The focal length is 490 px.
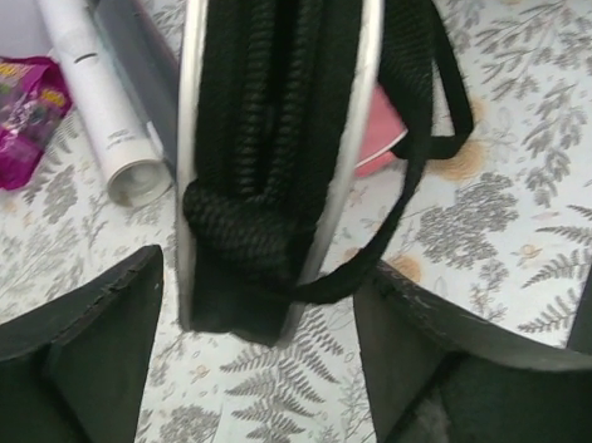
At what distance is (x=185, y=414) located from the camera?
409 mm

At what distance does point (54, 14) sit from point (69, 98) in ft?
0.360

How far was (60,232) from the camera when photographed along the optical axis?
536 millimetres

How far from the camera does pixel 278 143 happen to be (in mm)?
93

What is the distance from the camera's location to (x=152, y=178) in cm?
48.7

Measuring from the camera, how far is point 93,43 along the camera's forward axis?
0.548m

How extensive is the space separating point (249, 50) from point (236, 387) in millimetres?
358

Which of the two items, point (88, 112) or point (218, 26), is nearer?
point (218, 26)

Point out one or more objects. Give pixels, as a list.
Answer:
- strap (422,104)

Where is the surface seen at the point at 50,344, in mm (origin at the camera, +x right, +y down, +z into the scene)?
(-38, 19, 75)

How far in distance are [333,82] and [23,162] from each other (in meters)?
0.592

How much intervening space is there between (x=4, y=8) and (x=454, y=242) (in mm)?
647

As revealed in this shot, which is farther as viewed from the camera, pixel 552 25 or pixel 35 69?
pixel 35 69

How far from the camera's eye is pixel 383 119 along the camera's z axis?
406mm

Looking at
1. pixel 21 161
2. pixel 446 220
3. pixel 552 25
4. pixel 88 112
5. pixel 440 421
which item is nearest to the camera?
pixel 440 421

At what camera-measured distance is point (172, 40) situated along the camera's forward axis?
58.4 cm

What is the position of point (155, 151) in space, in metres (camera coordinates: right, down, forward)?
(-0.136, -0.068, 0.463)

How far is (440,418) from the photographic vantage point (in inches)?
3.09
